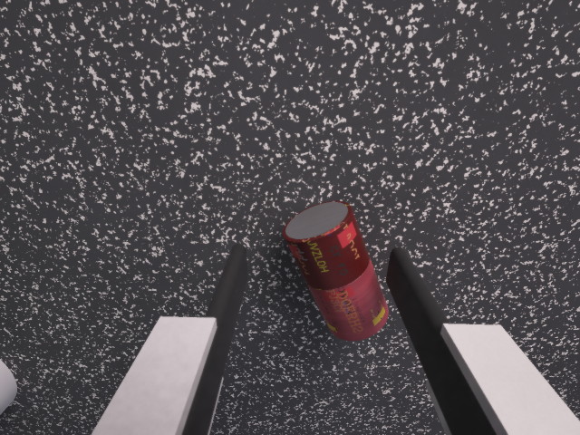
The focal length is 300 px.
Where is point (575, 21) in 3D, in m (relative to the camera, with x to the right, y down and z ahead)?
(0.108, -0.074, 0.114)

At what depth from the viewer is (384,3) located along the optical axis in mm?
113

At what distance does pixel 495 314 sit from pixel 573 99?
118mm

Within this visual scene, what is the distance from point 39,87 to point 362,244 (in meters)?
0.16

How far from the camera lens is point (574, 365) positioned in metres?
0.19

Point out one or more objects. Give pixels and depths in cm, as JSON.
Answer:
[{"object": "battery", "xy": [337, 269], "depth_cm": 12.8}]

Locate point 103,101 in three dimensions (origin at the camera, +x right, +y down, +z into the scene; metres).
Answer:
(-0.082, -0.051, 0.132)

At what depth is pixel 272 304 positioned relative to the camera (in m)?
0.18

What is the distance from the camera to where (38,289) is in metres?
0.18

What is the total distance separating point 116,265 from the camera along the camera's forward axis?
0.17 meters

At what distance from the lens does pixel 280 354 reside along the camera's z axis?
19.9 cm

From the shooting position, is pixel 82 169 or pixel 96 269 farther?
pixel 96 269

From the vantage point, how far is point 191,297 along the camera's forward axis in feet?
0.59

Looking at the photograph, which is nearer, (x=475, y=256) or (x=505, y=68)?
(x=505, y=68)

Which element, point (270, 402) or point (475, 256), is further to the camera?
point (270, 402)

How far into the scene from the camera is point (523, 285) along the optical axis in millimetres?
168

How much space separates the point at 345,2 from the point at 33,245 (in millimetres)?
196

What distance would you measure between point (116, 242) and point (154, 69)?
3.65 inches
